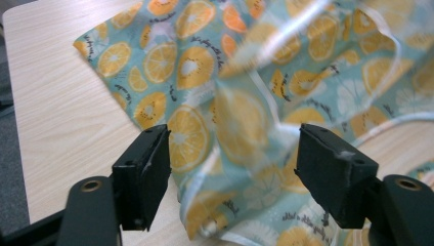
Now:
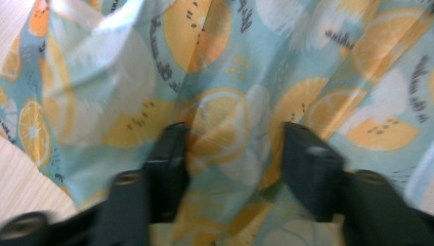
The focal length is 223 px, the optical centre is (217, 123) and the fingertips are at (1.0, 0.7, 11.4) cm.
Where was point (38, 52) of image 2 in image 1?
[148, 21]
